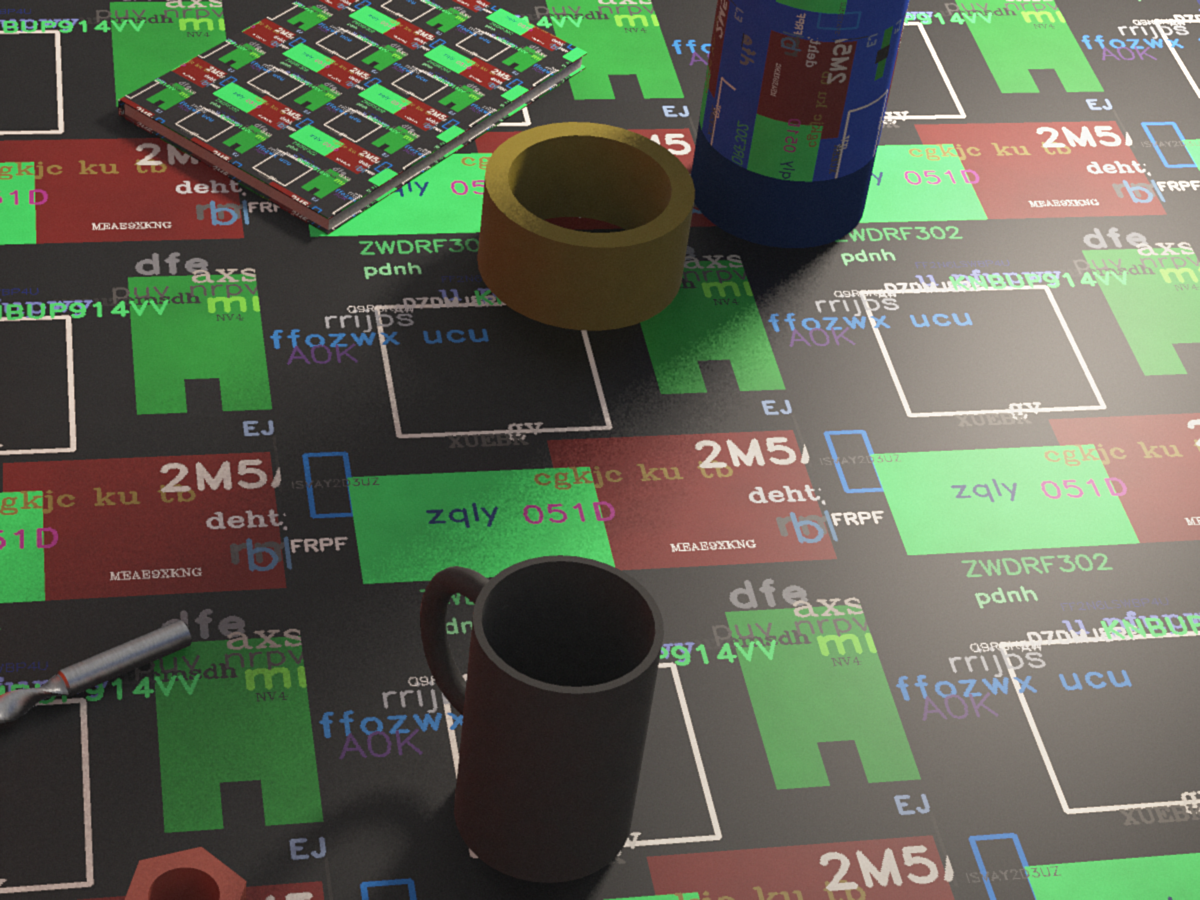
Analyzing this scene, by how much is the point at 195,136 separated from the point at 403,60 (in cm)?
12.6

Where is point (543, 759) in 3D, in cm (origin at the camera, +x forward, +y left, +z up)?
(89.0, 2.0, -10.8)

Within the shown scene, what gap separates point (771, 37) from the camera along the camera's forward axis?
1.164 meters

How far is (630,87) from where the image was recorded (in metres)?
1.327

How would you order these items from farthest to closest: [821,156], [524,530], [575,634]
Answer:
[821,156] > [524,530] > [575,634]

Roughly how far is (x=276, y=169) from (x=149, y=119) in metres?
0.076

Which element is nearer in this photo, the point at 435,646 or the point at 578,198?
the point at 435,646

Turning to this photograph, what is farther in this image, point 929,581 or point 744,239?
point 744,239

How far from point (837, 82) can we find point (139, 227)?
332 millimetres

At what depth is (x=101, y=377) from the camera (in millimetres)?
1116

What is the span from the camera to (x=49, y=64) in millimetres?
1289

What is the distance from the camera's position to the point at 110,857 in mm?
923

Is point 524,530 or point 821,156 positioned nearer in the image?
point 524,530

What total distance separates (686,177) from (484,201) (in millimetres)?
95

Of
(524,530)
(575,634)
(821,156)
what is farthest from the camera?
(821,156)

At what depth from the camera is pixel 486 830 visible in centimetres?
92.7

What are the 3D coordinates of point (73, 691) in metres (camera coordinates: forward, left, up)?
(0.972, 0.200, -0.092)

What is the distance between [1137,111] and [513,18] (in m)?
0.335

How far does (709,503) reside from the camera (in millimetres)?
1096

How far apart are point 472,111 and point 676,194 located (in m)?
0.150

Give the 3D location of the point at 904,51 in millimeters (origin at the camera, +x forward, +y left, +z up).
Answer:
(1380, -164, 215)

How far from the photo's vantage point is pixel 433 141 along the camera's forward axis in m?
1.256

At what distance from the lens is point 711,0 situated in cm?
139.8
